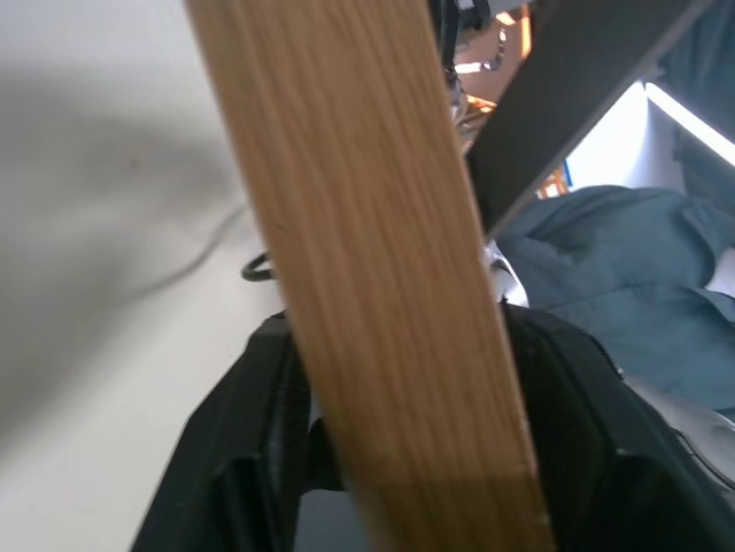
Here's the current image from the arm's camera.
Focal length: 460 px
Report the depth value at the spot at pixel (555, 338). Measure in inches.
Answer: 3.1 inches
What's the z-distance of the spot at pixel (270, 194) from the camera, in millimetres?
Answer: 69 millimetres
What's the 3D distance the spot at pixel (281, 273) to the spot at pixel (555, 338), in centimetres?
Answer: 4.7 centimetres
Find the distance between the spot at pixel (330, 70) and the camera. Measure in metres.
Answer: 0.073 metres
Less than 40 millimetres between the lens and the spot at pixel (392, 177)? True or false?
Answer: False
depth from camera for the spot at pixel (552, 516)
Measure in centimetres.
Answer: 7.1 centimetres
